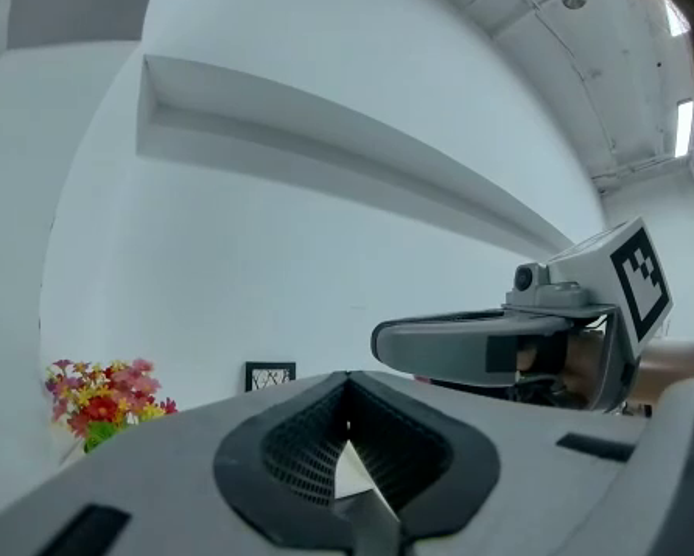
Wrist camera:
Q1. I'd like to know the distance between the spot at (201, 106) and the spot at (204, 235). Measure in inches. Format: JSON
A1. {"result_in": 13.0}

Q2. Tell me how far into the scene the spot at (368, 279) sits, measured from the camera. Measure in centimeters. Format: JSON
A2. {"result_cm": 64.2}

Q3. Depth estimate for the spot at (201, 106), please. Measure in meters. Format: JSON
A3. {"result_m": 0.432}

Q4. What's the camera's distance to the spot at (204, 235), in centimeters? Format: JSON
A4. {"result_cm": 45.9}

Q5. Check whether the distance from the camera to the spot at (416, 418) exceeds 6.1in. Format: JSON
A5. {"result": false}

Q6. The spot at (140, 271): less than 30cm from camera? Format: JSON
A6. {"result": false}

